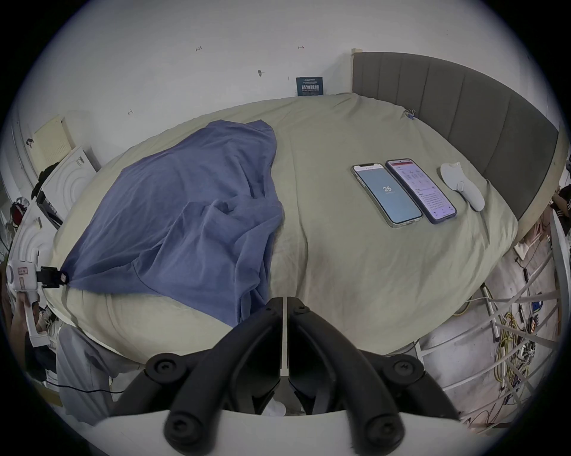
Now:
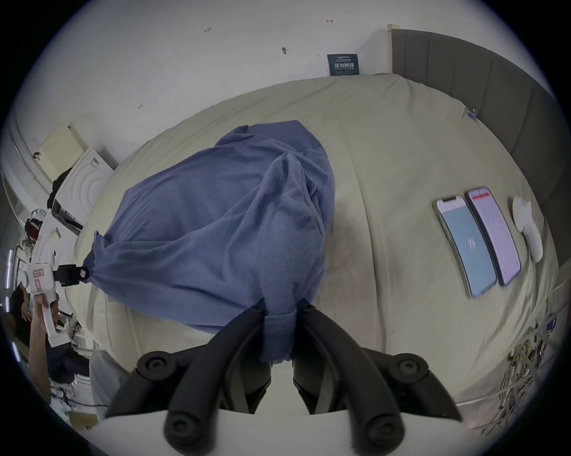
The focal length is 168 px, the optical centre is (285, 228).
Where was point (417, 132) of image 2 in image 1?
[351, 130]
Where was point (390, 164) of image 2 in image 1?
[320, 148]
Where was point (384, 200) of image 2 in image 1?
[310, 167]
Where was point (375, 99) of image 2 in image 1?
[324, 111]
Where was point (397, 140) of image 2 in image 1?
[331, 135]
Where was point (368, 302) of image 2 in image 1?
[292, 221]
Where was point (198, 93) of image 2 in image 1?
[182, 106]
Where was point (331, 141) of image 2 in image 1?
[279, 138]
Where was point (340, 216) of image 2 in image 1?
[276, 177]
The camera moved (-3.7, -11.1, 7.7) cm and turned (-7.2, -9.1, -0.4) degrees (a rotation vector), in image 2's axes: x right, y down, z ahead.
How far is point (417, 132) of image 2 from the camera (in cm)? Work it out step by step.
Same point in image 1: (351, 130)
Lens distortion: too large to triangulate
Depth ≈ 23.8 cm
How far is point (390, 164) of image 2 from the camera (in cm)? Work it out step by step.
Same point in image 1: (320, 148)
Lens distortion: too large to triangulate
Depth ≈ 21.8 cm
